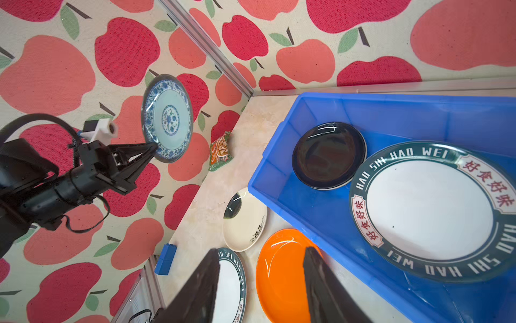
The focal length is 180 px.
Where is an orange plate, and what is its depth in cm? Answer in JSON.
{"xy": [280, 271], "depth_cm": 35.7}
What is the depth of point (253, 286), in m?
0.387
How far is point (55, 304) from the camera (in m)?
0.545
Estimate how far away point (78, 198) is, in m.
0.306
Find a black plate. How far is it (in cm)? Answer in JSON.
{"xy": [328, 156], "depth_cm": 38.3}
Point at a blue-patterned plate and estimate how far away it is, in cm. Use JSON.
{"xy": [167, 113], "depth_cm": 35.8}
